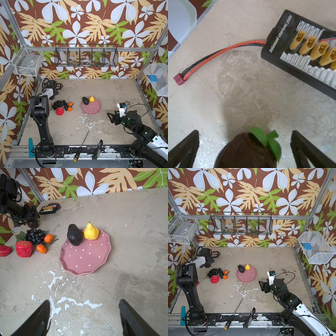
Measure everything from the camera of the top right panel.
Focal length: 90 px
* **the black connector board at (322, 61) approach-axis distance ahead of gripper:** 0.05 m
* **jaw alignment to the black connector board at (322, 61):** right 0.10 m and up 0.06 m
